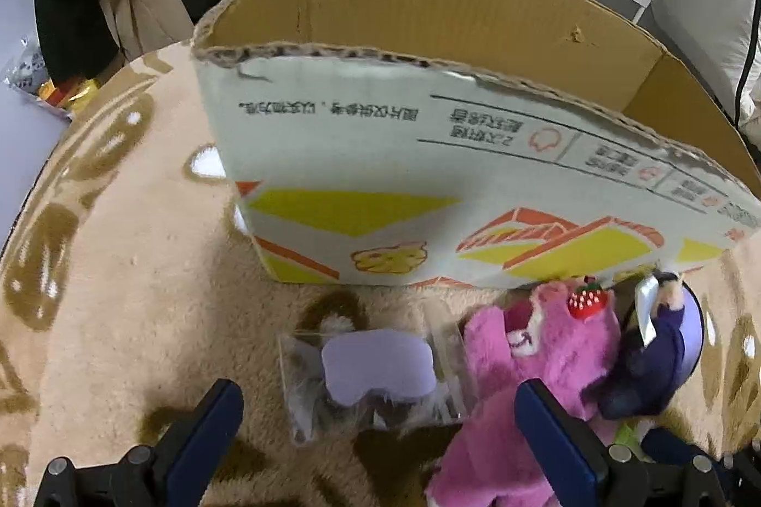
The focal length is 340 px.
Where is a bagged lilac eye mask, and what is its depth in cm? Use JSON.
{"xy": [373, 373], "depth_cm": 11.4}
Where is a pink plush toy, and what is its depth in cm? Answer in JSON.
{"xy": [491, 441], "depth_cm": 10.7}
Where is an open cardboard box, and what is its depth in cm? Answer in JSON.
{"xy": [439, 176], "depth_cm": 7.9}
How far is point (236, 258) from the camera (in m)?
0.150
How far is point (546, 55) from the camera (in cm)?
15.9
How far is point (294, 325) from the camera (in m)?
0.141
